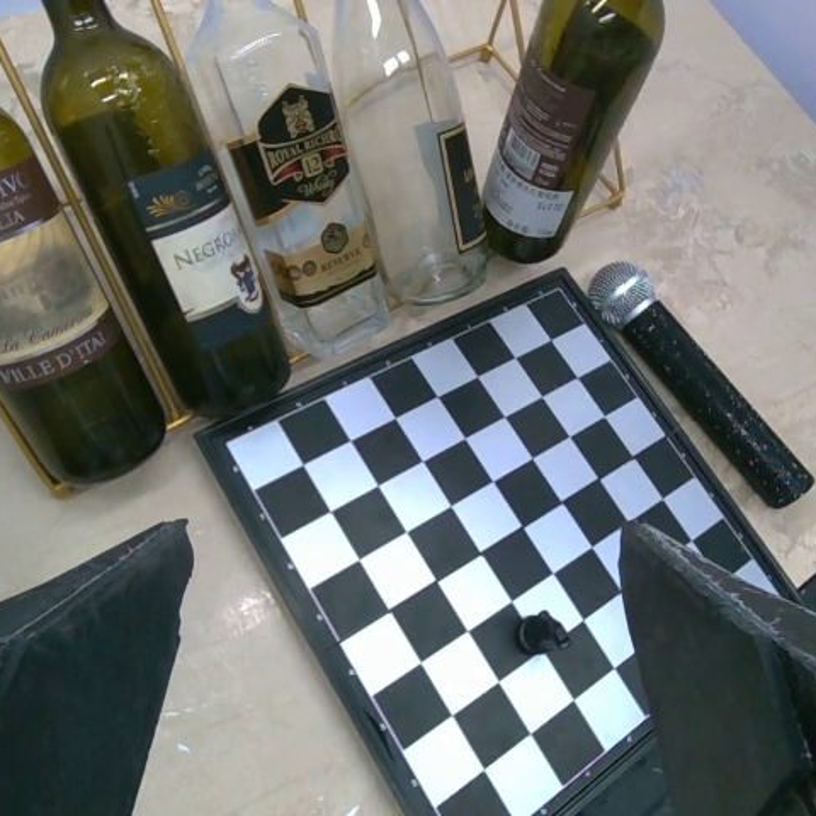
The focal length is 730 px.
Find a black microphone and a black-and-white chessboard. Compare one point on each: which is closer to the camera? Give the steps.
Black microphone: at (624, 296), depth ~ 56.4 cm
Black-and-white chessboard: at (439, 480), depth ~ 48.9 cm
Depths: 48.9 < 56.4
Answer: black-and-white chessboard
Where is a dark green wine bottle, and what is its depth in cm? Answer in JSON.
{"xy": [594, 43], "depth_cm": 40.3}
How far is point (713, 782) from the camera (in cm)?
9.9
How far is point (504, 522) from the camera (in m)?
0.487
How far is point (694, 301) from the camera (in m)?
0.637
